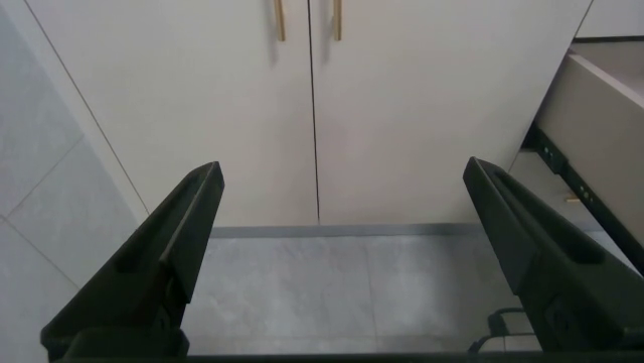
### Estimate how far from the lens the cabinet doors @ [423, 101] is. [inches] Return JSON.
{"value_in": 23.1}

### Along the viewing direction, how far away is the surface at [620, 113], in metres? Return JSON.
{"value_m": 0.441}

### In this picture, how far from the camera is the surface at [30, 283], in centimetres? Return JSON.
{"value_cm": 51.1}

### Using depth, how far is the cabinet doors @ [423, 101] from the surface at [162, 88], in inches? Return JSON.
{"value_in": 18.1}

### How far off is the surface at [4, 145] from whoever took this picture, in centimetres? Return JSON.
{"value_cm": 47.2}

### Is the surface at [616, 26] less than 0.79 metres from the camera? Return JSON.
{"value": true}

